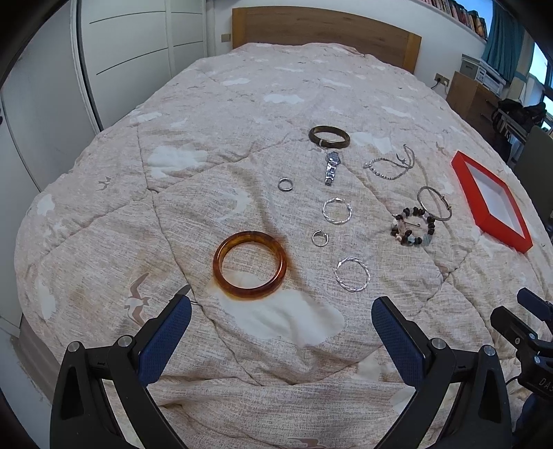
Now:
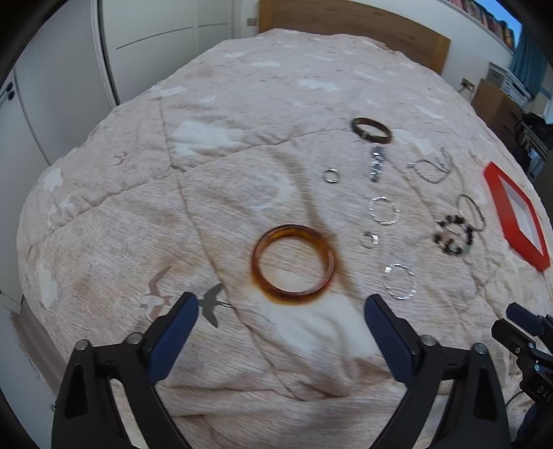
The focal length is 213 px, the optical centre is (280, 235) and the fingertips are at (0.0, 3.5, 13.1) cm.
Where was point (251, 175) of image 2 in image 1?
[213, 192]
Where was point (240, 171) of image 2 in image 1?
[203, 188]
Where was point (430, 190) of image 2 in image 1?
[386, 187]
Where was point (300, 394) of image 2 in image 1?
[262, 381]
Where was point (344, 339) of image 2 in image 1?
[296, 328]
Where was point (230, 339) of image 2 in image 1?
[196, 331]
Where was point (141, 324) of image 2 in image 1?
[126, 323]
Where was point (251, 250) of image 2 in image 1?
[213, 256]
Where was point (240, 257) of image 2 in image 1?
[204, 262]
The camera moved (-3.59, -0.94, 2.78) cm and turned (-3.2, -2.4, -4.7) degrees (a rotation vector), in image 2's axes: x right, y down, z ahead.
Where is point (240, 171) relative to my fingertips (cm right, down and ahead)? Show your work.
In image 1: (203, 188)
Lens distortion: too large to triangulate
Estimated depth: about 23.1 cm
Right of the camera: about -4.6 cm
Down from the camera: about -7.3 cm
From the fingertips = (right, down, depth) - fingertips = (-4.6, -7.3, 23.1) - (0.0, 3.5, 13.1) = (-4.6, -10.8, 10.0) cm
Is that point where the fingertips would close? no
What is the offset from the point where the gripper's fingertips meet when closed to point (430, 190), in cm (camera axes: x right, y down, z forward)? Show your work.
In image 1: (386, 187)
Lens distortion: too large to triangulate
Estimated depth: about 23.9 cm
Right of the camera: about 20.8 cm
Down from the camera: about -6.2 cm
From the fingertips = (right, down, depth) - fingertips = (20.8, -6.2, 23.9) - (0.0, 3.5, 13.1) = (20.8, -9.7, 10.8) cm
Is that point where the fingertips would close? no
